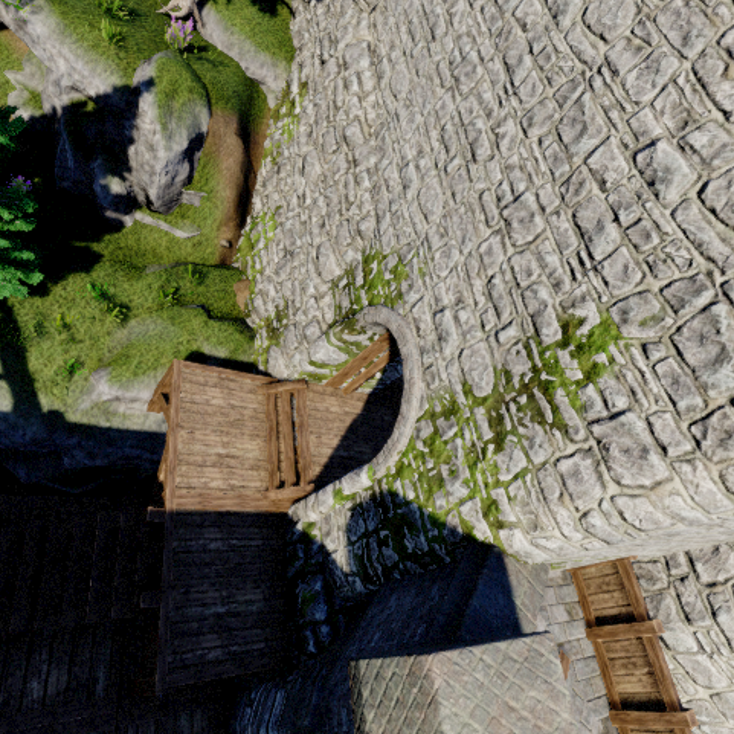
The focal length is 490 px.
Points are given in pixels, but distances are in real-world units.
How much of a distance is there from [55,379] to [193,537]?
16.9 ft

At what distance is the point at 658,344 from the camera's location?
16.7 feet

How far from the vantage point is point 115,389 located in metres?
11.2

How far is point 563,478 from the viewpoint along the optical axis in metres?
5.67

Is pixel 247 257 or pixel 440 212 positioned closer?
pixel 440 212

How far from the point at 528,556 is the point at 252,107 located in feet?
41.8

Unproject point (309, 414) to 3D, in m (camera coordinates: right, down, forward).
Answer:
(-1.33, 1.11, 11.22)

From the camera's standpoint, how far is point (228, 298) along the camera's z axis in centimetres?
1287

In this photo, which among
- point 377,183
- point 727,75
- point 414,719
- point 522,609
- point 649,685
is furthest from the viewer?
point 377,183

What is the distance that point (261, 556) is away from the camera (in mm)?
9565

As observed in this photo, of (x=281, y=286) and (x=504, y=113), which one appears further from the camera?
(x=281, y=286)

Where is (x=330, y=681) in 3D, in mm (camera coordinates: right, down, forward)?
(-517, 4448, 6770)

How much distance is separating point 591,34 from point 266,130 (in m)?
9.42

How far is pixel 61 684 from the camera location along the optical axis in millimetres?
8519

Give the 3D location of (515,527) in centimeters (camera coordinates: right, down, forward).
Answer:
(190, 206, 616)

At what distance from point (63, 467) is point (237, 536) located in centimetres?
582

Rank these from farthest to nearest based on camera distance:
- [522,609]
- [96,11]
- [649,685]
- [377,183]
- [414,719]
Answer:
[96,11], [377,183], [649,685], [522,609], [414,719]

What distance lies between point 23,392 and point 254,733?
846cm

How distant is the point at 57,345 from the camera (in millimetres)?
11039

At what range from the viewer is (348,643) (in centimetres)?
724

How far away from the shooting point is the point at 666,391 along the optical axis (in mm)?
4944

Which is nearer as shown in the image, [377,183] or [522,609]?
[522,609]

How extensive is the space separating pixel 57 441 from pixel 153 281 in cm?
435
